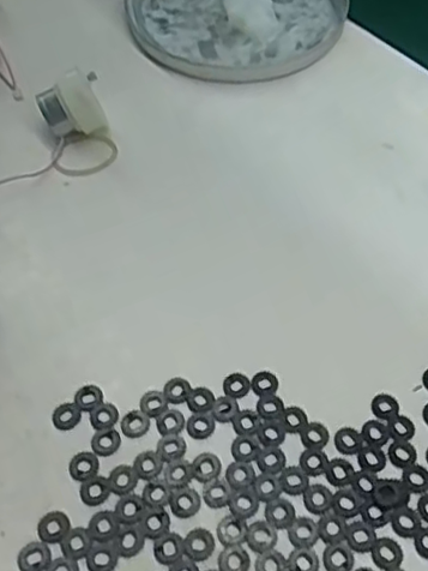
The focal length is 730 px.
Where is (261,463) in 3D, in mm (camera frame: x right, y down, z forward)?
(18, 65, 276)

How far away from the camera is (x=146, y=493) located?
27.3cm

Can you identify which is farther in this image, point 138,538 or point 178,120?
point 178,120

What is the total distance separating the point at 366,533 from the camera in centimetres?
26.1

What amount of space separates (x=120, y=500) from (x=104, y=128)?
187mm

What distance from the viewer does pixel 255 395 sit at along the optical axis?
0.29 meters

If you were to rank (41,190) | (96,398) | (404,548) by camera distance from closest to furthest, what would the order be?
(404,548)
(96,398)
(41,190)

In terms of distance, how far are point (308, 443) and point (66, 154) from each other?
18.8 cm

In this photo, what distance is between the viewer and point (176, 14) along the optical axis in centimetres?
43.6

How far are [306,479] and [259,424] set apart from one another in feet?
0.09

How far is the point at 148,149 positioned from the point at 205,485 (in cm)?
17.3

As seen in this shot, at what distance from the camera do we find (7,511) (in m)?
0.27

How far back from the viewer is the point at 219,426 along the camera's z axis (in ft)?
0.94

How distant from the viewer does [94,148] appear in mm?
372

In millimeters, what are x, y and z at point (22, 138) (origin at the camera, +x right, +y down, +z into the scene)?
(-99, -76, 381)

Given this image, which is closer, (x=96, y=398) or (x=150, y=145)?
(x=96, y=398)

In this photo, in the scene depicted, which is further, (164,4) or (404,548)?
(164,4)

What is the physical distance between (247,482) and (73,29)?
30.9 cm

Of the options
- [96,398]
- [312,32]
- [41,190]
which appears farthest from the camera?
[312,32]

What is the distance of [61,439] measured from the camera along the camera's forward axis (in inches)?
11.27

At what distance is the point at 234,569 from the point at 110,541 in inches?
1.71

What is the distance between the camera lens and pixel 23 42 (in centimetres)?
45.2

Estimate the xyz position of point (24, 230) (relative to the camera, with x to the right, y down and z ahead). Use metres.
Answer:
(-0.088, -0.026, 0.347)
